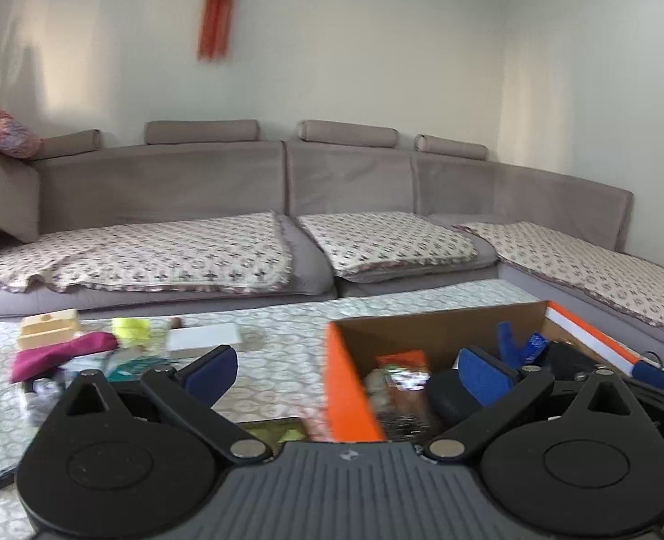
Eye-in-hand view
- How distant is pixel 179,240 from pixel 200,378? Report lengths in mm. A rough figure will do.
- about 1096 millimetres
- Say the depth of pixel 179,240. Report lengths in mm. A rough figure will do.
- about 1083 millimetres
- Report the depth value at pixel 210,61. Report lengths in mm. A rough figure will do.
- about 1368 millimetres
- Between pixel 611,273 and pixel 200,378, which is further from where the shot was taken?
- pixel 611,273
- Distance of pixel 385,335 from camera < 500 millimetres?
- yes
